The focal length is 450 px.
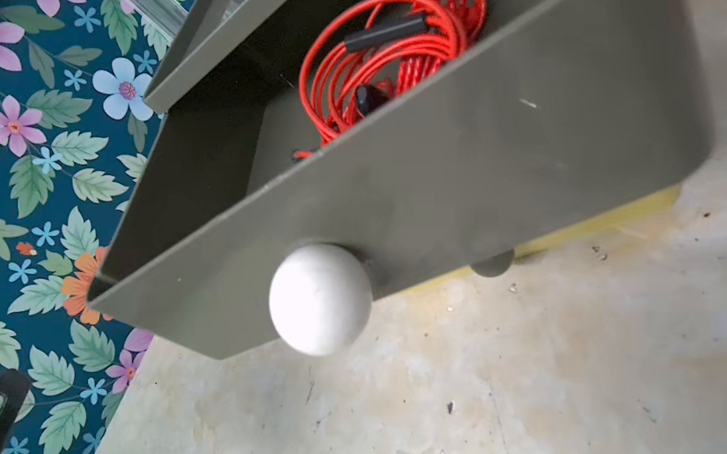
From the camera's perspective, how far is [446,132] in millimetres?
94

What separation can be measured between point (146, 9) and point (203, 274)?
70.9 cm

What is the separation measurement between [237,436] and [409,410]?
177mm

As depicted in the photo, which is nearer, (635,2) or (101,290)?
(635,2)

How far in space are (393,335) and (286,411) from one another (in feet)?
0.366

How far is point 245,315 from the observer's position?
0.516 ft

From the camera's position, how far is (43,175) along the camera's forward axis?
60.9 cm

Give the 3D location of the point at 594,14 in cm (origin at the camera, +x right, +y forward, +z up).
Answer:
(3.8, 7.6, 3.3)

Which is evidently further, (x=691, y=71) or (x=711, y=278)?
(x=711, y=278)

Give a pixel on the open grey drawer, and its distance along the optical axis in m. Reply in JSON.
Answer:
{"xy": [450, 205], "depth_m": 0.111}

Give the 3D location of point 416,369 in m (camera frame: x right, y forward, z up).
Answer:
(0.036, 0.303, -0.090)

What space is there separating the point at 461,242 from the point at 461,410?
7.08 inches

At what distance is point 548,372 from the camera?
24.8 cm

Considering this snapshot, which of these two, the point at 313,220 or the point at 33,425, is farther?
the point at 33,425

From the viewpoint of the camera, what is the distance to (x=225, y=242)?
12.5 centimetres

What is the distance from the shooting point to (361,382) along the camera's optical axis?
12.81 inches

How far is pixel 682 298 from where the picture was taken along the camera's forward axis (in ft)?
0.743

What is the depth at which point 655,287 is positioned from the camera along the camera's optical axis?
237 mm
